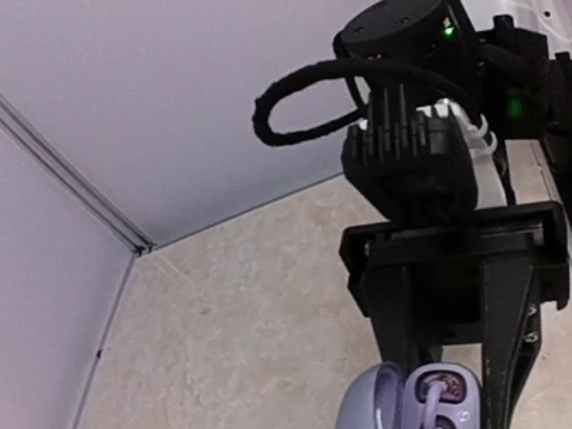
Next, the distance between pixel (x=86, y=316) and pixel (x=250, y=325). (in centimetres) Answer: 38.0 centimetres.
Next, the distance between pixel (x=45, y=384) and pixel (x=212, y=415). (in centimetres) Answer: 34.3 centimetres.
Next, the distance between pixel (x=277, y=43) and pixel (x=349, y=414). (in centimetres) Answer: 60.2 centimetres.
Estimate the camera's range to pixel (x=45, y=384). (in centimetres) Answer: 70.3 centimetres.
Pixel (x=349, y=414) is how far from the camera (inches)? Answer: 5.9 inches.
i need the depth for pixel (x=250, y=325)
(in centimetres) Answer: 60.7 centimetres.
